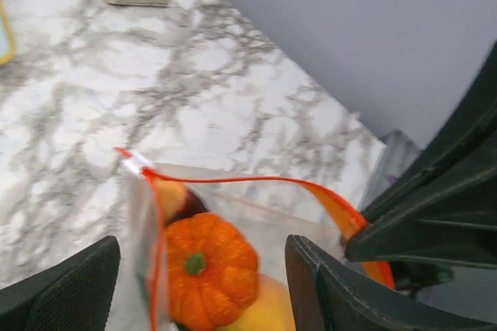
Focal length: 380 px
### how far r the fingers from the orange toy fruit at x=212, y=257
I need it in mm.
approximately 105 mm

